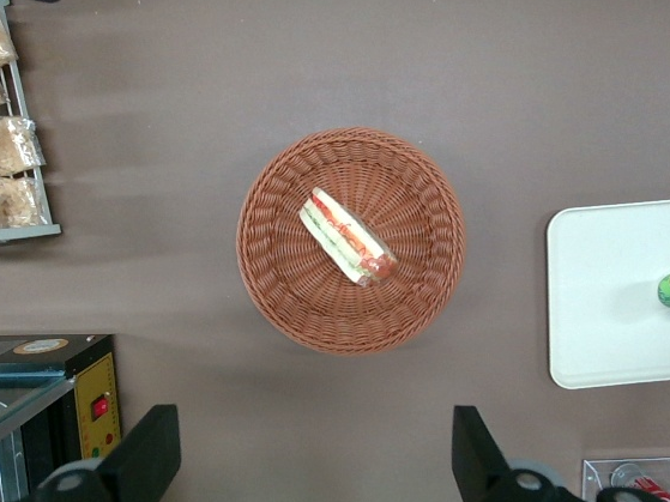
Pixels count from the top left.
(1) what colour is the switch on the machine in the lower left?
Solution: the switch is red.
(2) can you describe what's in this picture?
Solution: a wrapped sandwich sits in a round wicker basket on a grey surface, with a white tray to the right, a black and yellow machine at the lower left, a rack of bagged items at the upper left and dark gripper fingers along the bottom edge.
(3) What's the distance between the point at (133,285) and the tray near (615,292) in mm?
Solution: ~670 mm
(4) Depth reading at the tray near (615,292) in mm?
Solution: ~631 mm
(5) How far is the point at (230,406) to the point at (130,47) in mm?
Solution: ~499 mm
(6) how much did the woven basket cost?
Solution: i can't tell the basket's price from a photo.
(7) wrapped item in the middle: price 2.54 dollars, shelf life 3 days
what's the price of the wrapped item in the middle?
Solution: 2.54 dollars
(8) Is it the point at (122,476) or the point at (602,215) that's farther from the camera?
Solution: The point at (602,215)
